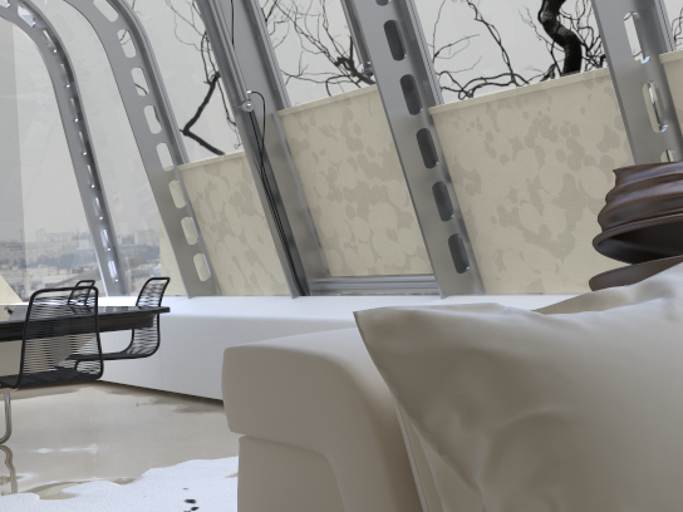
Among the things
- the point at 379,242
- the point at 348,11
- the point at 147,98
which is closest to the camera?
the point at 348,11

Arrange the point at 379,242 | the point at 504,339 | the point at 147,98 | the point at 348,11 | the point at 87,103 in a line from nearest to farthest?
the point at 504,339
the point at 348,11
the point at 379,242
the point at 147,98
the point at 87,103

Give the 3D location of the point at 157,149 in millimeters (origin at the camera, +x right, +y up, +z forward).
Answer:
(-1452, 839, 8771)

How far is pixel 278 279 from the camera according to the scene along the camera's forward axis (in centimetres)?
781

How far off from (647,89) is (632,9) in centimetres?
35

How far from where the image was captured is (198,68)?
25.6ft

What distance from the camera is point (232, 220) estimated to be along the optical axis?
803cm

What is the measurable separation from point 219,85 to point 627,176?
175 inches

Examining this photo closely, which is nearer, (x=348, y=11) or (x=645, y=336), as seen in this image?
(x=645, y=336)

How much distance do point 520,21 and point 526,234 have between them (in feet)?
3.50

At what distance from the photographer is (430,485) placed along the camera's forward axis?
5.18 feet

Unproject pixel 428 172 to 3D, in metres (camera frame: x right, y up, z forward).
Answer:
(0.46, 0.44, 5.90)

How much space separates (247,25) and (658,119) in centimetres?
307

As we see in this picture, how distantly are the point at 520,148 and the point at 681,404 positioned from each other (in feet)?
13.4

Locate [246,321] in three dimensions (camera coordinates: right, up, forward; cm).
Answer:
(-61, -43, 721)

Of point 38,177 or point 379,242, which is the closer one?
point 379,242

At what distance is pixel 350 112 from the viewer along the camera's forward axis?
6426 millimetres

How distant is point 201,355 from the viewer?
7783 millimetres

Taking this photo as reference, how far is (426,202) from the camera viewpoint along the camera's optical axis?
19.3 feet

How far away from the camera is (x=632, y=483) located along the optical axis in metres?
1.35

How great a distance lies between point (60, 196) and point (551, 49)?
5904 millimetres

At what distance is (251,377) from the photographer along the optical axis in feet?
6.47

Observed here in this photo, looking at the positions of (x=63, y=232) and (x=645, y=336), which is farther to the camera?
(x=63, y=232)
